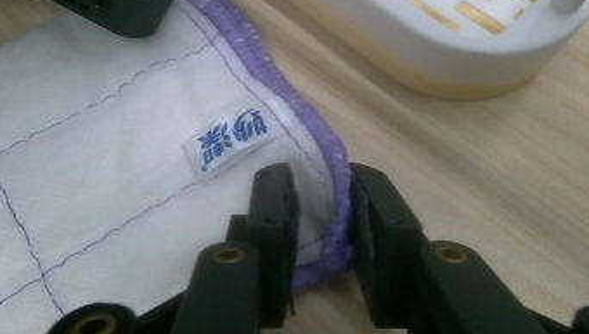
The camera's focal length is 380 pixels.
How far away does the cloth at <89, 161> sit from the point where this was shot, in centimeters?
10.6cm

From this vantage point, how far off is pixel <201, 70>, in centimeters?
11.1cm

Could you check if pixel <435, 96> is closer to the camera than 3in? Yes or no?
no

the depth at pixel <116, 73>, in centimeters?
13.0cm

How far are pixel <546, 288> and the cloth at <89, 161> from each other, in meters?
0.132m

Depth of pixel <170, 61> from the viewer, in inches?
4.6in

